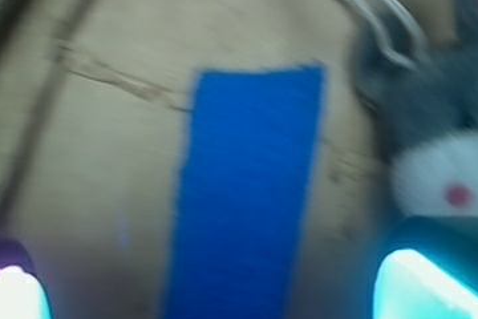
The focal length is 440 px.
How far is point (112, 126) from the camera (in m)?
0.111
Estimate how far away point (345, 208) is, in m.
0.103
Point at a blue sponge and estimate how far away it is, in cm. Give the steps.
Location: (239, 223)
Opposite edges: (176, 211), (300, 233)
Size in the image = √((300 − 176)² + (233 − 211)²) = 126 px
Actual size ≈ 3.0 cm
Distance = focal length × actual size / size in the image = 440 × 3.0 / 126 = 10.5 cm
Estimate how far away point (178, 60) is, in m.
0.111
